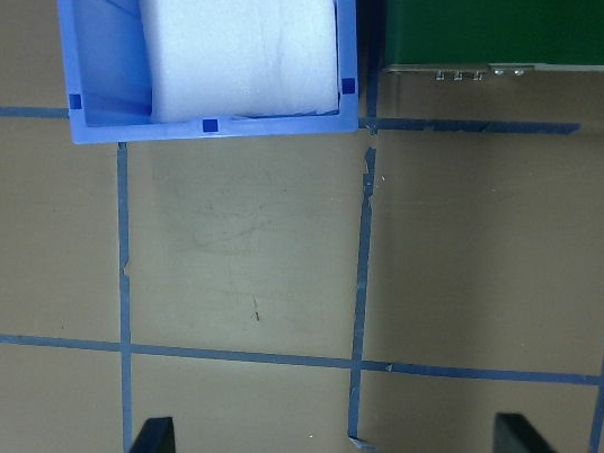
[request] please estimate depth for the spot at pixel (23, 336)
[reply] Approx. 546mm.
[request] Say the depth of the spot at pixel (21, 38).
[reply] Approx. 498mm.
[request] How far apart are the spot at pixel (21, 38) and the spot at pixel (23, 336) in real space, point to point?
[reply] Approx. 302mm.
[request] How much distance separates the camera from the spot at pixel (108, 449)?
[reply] Approx. 560mm.
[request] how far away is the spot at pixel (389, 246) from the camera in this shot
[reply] Approx. 504mm.
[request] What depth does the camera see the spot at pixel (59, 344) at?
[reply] Approx. 546mm.
